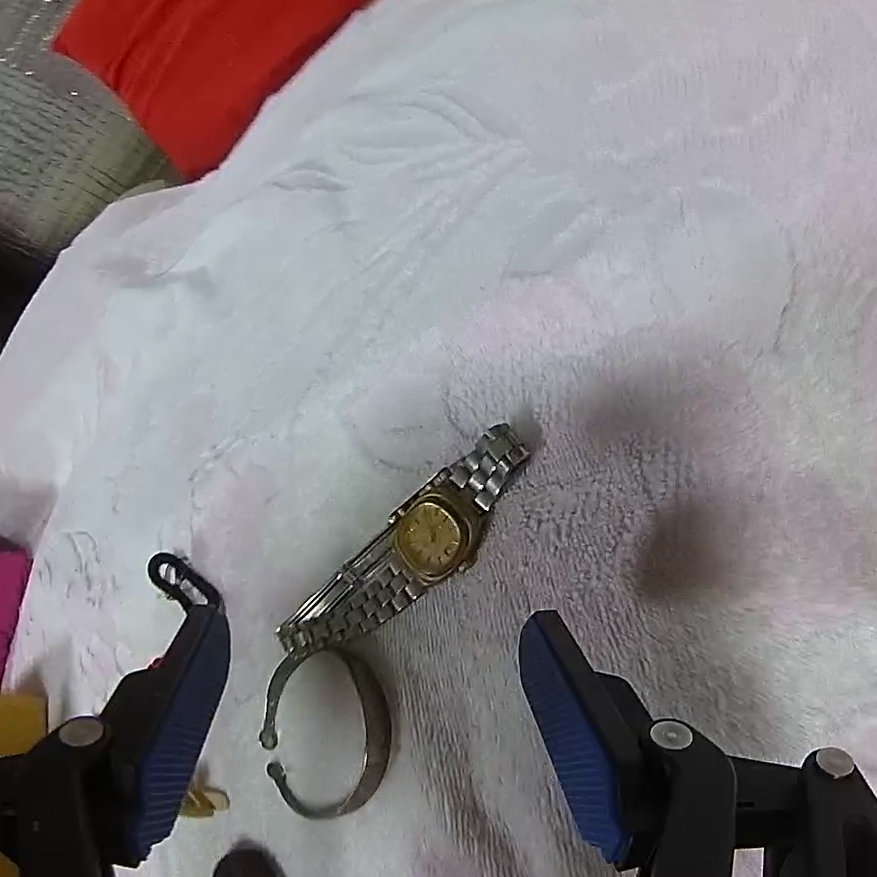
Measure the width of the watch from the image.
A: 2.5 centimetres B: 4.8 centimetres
A
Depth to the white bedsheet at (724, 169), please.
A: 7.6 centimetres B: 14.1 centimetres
B
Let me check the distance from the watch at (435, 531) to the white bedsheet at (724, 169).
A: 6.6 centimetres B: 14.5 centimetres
B
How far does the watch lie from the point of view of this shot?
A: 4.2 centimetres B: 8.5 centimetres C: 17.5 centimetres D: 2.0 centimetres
C
